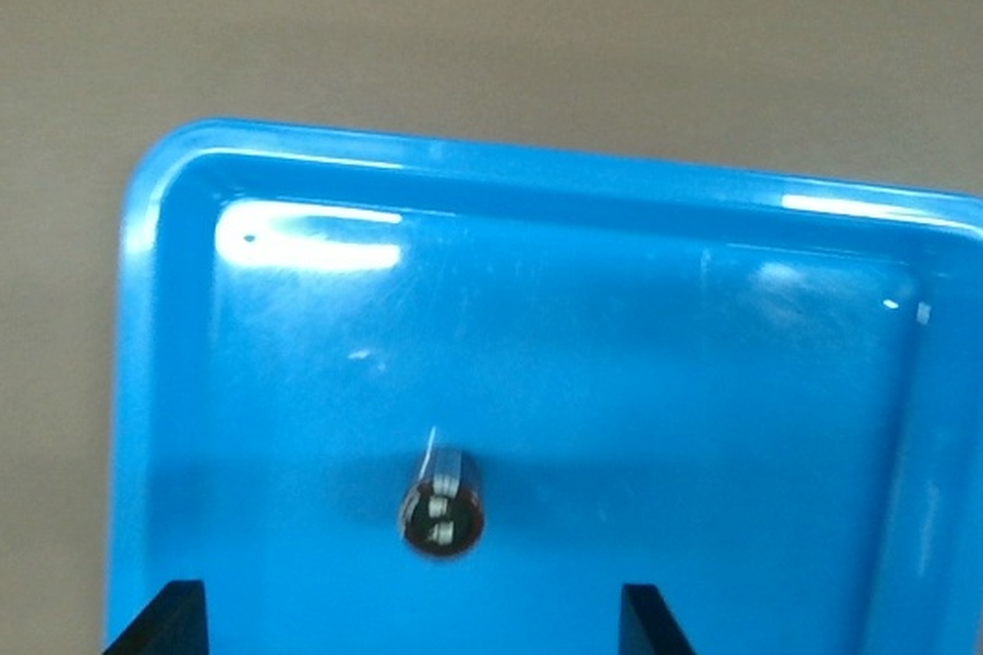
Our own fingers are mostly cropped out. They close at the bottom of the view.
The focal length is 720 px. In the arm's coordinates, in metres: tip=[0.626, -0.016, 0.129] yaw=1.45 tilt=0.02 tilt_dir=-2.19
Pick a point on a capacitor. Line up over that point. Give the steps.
Capacitor: at (443, 510)
Spot straight below the gripper: (432, 514)
Gap right in the picture ≈ 0.004 m
Gap up in the picture ≈ 0.001 m
Picture right, in the arm's axes = (cos(yaw), sin(yaw)) = (cos(1.45), sin(1.45)) = (0.121, 0.993)
Picture up, in the arm's axes = (-sin(yaw), cos(yaw)) = (-0.993, 0.121)
Move = gap right × picture right + gap up × picture up = 0.004 × (0.121, 0.993) + 0.001 × (-0.993, 0.121) = (-0.001, 0.004) m
Target = tip + move = (0.626, -0.016) + (-0.001, 0.004) = (0.625, -0.012) m
Distance to move = √((-0.001)² + 0.004²) = 0.004 m
Lined up to begin with (within 0.02 m)? 0.004 < 0.02, so yes
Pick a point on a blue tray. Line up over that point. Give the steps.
Blue tray: at (895, 513)
Spot straight below the gripper: (432, 514)
Gap right in the picture ≈ 0.188 m
Gap up in the picture ≈ -0.015 m
Picture right, in the arm's axes = (cos(yaw), sin(yaw)) = (cos(1.45), sin(1.45)) = (0.121, 0.993)
Picture up, in the arm's axes = (-sin(yaw), cos(yaw)) = (-0.993, 0.121)
Move = gap right × picture right + gap up × picture up = 0.188 × (0.121, 0.993) + (-0.015) × (-0.993, 0.121) = (0.038, 0.185) m
Target = tip + move = (0.626, -0.016) + (0.038, 0.185) = (0.664, 0.169) m
Distance to move = √(0.038² + 0.185²) = 0.189 m
Lined up to begin with (within 0.02 m)? 0.189 ≥ 0.02, so no
